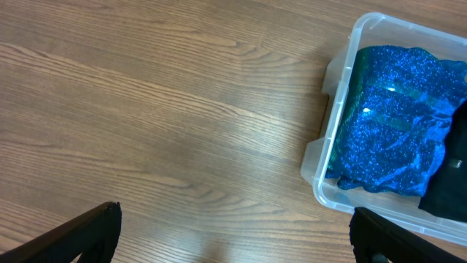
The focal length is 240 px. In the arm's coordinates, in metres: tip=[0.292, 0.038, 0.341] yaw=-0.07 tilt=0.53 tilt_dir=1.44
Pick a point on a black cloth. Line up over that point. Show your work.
Black cloth: pixel (443, 201)
Where the gripper would land: (227, 162)
Gap right in the picture ≈ 0.317 m
Gap up in the picture ≈ -0.048 m
Picture right, in the arm's axes = (cos(yaw), sin(yaw)) = (cos(-0.07), sin(-0.07)) = (0.998, -0.070)
Picture up, in the arm's axes = (-sin(yaw), cos(yaw)) = (0.070, 0.998)
Move = gap right × picture right + gap up × picture up = 0.317 × (0.998, -0.070) + (-0.048) × (0.070, 0.998) = (0.313, -0.070) m
Target = tip + move = (0.292, 0.038) + (0.313, -0.070) = (0.605, -0.032) m
Length of the move = √(0.313² + (-0.070)²) = 0.321 m
Lined up before the move (within 0.02 m)? 0.321 ≥ 0.02, so no
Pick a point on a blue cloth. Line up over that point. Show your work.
Blue cloth: pixel (407, 86)
Where the gripper would land: (227, 162)
Gap right in the picture ≈ 0.246 m
Gap up in the picture ≈ 0.114 m
Picture right, in the arm's axes = (cos(yaw), sin(yaw)) = (cos(-0.07), sin(-0.07)) = (0.998, -0.070)
Picture up, in the arm's axes = (-sin(yaw), cos(yaw)) = (0.070, 0.998)
Move = gap right × picture right + gap up × picture up = 0.246 × (0.998, -0.070) + 0.114 × (0.070, 0.998) = (0.253, 0.097) m
Target = tip + move = (0.292, 0.038) + (0.253, 0.097) = (0.545, 0.135) m
Length of the move = √(0.253² + 0.097²) = 0.271 m
Lined up before the move (within 0.02 m)? 0.271 ≥ 0.02, so no
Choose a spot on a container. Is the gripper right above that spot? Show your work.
Container: pixel (380, 29)
Where the gripper would land: (227, 162)
Gap right in the picture ≈ 0.217 m
Gap up in the picture ≈ 0.200 m
Picture right, in the arm's axes = (cos(yaw), sin(yaw)) = (cos(-0.07), sin(-0.07)) = (0.998, -0.070)
Picture up, in the arm's axes = (-sin(yaw), cos(yaw)) = (0.070, 0.998)
Move = gap right × picture right + gap up × picture up = 0.217 × (0.998, -0.070) + 0.200 × (0.070, 0.998) = (0.231, 0.184) m
Target = tip + move = (0.292, 0.038) + (0.231, 0.184) = (0.523, 0.222) m
Length of the move = √(0.231² + 0.184²) = 0.295 m
Lined up (within 0.02 m)? 0.295 ≥ 0.02, so no
